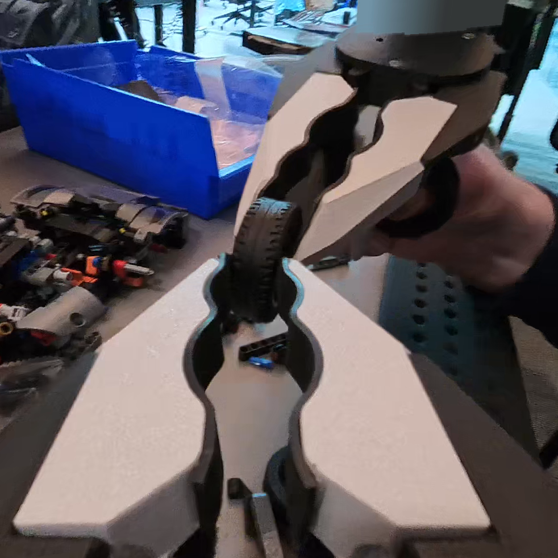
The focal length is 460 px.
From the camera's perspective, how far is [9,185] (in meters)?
0.464

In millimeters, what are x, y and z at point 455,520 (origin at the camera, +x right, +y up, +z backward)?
(24, -34, -63)

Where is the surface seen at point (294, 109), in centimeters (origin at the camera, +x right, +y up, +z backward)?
(0.6, 7.2, -20.3)

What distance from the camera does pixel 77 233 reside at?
332 millimetres

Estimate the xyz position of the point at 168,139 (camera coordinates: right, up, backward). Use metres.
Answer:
(-0.103, 0.126, -0.428)

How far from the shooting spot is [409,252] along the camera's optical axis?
0.291 metres

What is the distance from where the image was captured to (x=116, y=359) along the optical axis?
9.0 cm

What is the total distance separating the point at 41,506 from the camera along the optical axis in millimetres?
62

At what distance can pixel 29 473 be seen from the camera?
0.217 ft

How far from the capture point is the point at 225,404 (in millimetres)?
272

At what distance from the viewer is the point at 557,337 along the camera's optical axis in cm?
34.4

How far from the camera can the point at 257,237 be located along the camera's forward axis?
0.143 metres
